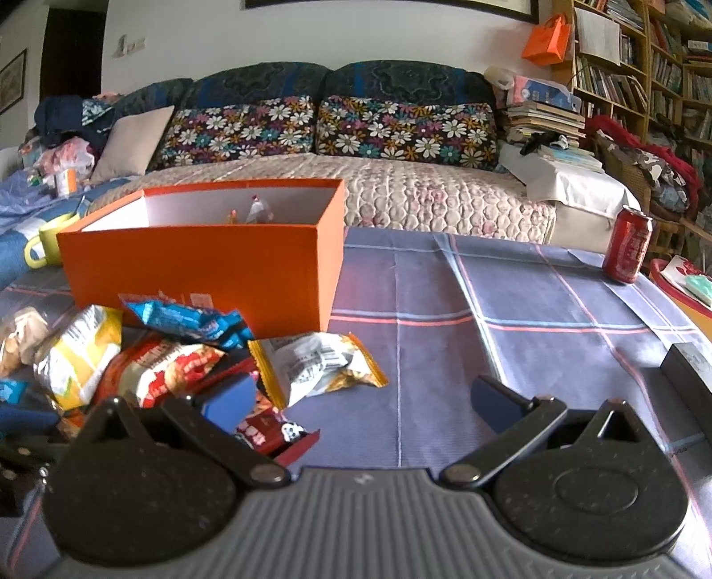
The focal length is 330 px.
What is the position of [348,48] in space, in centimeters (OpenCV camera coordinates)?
(-9.5, -127.6, 136.7)

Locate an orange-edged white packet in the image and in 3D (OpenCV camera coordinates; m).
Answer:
(320,364), at (-0.030, 0.045, 0.211)

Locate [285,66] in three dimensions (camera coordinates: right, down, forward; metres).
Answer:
(-0.395, -1.120, 1.301)

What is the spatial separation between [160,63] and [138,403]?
2.214m

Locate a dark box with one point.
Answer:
(689,373)

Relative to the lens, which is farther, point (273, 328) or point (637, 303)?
point (637, 303)

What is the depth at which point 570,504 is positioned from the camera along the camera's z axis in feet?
0.134

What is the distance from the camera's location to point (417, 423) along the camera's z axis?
204 millimetres

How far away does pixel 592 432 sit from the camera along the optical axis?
0.063m

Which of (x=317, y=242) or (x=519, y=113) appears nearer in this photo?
(x=317, y=242)

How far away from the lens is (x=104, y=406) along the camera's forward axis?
0.222ft

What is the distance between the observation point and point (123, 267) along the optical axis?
0.756 feet

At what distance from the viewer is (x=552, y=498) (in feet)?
0.142

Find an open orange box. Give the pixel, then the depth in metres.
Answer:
(200,267), 0.229 metres

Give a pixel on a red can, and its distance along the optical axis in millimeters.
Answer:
(627, 251), 380 millimeters

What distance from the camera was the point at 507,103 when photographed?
4.013 feet

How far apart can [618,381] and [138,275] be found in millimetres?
432

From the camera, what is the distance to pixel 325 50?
1370mm

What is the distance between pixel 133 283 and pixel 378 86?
1413 mm

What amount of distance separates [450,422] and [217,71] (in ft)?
6.582
